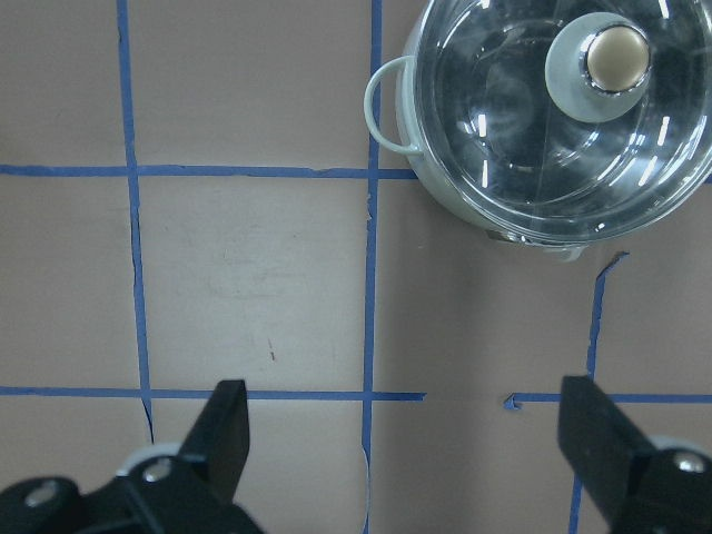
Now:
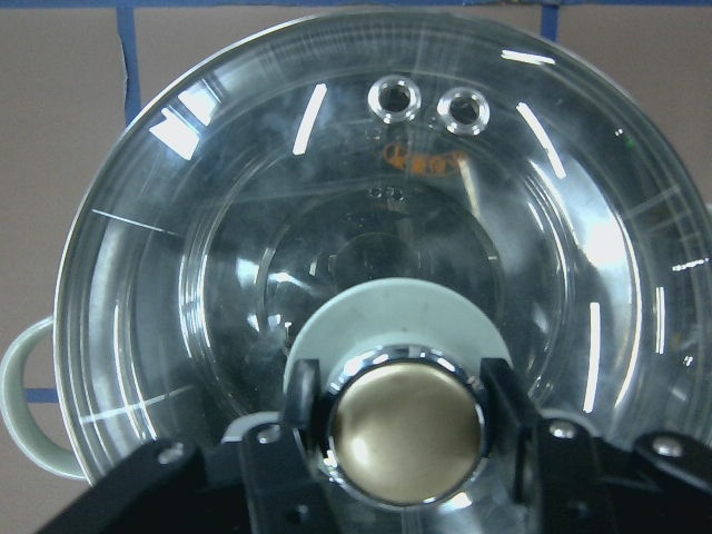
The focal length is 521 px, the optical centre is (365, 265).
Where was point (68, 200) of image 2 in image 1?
[332, 42]
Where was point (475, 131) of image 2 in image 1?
out of view
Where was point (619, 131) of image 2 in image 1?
out of view
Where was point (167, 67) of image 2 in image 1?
out of view
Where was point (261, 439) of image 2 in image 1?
on the gripper
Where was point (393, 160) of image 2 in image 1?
out of view
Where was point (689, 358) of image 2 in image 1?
out of view
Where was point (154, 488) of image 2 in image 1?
on the gripper
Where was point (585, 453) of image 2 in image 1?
on the gripper
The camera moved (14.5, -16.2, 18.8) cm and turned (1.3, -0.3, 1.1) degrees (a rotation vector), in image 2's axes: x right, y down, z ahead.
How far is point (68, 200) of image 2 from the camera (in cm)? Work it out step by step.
Same point in image 1: (332, 42)
Lens distortion: small
With the camera's turn undone = (332, 42) rotated by (-1.3, 0.3, -1.1) degrees = (331, 57)
Disparity in x = 331 - 68 = 263 px
Pixels from centre = 331 - 365 = -34 px
Depth = (focal length · move right - pixels from centre · move ahead) / disparity = (521 · 14.5 - (-34) · 18.8) / 263 = (7554.5 - (-639.2)) / 263 = 8193.7 / 263 = 31.2 cm
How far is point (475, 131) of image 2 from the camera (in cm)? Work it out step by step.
Same point in image 1: out of view, so can't triangulate
Depth by eye ≈ 20.6 cm
